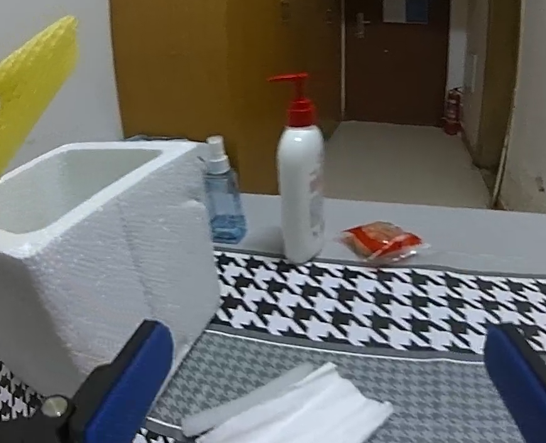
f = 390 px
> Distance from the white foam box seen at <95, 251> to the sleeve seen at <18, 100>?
10.4 cm
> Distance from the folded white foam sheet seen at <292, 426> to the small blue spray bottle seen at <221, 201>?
28.5 cm
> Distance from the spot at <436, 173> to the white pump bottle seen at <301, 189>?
244.0 cm
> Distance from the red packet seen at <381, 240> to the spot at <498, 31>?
253.3 cm
